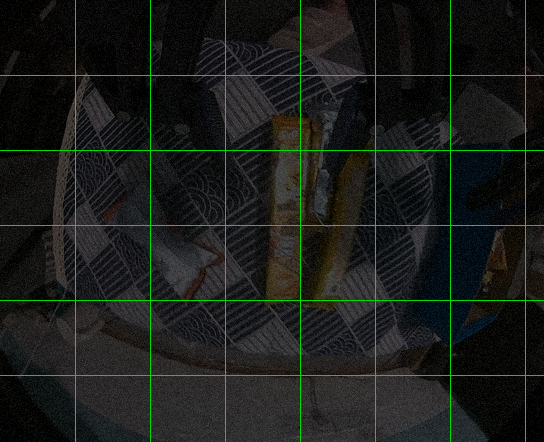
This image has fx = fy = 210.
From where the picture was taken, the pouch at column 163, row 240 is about 7.6in away.
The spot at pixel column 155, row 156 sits 9.0in from the camera.
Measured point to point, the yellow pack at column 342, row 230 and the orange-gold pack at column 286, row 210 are 2.7in apart.
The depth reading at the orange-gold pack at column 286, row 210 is 8.9in.
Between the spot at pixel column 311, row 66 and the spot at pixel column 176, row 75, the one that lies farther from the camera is the spot at pixel column 311, row 66.
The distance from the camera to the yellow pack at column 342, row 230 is 9.1in.
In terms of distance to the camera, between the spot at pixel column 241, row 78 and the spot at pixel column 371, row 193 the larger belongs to the spot at pixel column 371, row 193.
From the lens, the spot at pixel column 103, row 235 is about 8.9in away.
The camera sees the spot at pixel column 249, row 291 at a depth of 10.4in.
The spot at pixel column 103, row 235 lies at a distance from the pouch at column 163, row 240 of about 5.6in.
